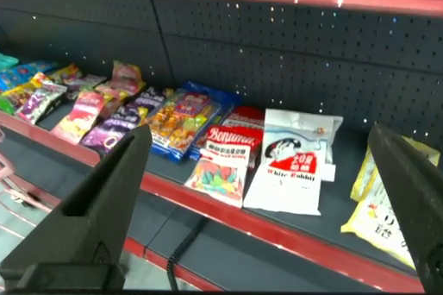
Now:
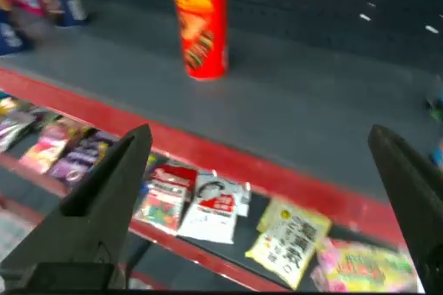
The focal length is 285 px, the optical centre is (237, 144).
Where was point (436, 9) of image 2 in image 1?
out of view
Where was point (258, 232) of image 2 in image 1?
[353, 201]
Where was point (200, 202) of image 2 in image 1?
[271, 163]
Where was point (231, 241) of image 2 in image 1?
[318, 212]
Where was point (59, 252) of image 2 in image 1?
on the gripper
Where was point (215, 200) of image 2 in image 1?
[290, 160]
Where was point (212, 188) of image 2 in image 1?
[285, 146]
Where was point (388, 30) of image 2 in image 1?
out of view
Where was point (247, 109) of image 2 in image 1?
out of view
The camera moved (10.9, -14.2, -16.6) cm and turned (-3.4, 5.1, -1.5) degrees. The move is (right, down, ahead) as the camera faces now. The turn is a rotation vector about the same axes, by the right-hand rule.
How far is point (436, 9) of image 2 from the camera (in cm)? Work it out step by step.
Match in image 1: out of view, so can't triangulate
Estimated depth ≈ 42.0 cm
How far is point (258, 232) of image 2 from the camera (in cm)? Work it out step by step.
Match in image 1: (353, 201)
Lens distortion: small
With the camera's turn undone = (353, 201) rotated by (3.4, -5.1, 1.5) degrees = (322, 185)
Shift in x = 322 − 258 = 64 px
Pixels from centre = 322 − 237 = 85 px
Depth = (focal length × move right − pixels from centre × move ahead) ÷ shift = (285 × 10.9 − 85 × (-16.6)) ÷ 64 = (3106.5 − (-1411)) ÷ 64 = 4517.5 ÷ 64 = 70.6 cm
